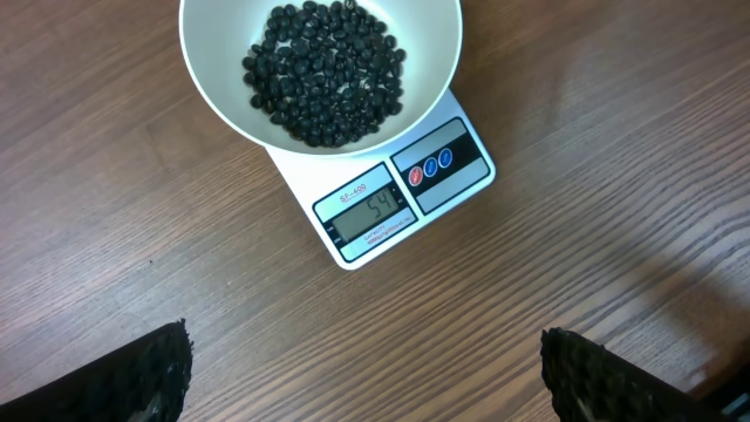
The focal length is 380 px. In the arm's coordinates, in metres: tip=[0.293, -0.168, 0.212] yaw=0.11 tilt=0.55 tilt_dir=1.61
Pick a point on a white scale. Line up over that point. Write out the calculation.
White scale: at (373, 195)
Where the gripper would land: (362, 276)
Gap right in the image ≈ 0.007 m
Gap up in the image ≈ 0.066 m
Image right, in the arm's axes = (cos(yaw), sin(yaw)) = (cos(0.11), sin(0.11)) = (0.994, 0.110)
Image up, in the arm's axes = (-sin(yaw), cos(yaw)) = (-0.110, 0.994)
Move = gap right × image right + gap up × image up = 0.007 × (0.994, 0.110) + 0.066 × (-0.110, 0.994) = (0.000, 0.066) m
New position = tip + move = (0.293, -0.168) + (0.000, 0.066) = (0.293, -0.102) m
Length of the move = √(0.000² + 0.066²) = 0.066 m
Lined up already (within 0.02 m)? 0.066 ≥ 0.02, so no
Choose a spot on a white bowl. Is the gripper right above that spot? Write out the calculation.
White bowl: at (223, 24)
Where the gripper would land: (362, 276)
Gap right in the image ≈ -0.097 m
Gap up in the image ≈ 0.173 m
Image right, in the arm's axes = (cos(yaw), sin(yaw)) = (cos(0.11), sin(0.11)) = (0.994, 0.110)
Image up, in the arm's axes = (-sin(yaw), cos(yaw)) = (-0.110, 0.994)
Move = gap right × image right + gap up × image up = -0.097 × (0.994, 0.110) + 0.173 × (-0.110, 0.994) = (-0.115, 0.161) m
New position = tip + move = (0.293, -0.168) + (-0.115, 0.161) = (0.178, -0.007) m
Length of the move = √((-0.115)² + 0.161²) = 0.198 m
Lined up (within 0.02 m)? 0.198 ≥ 0.02, so no
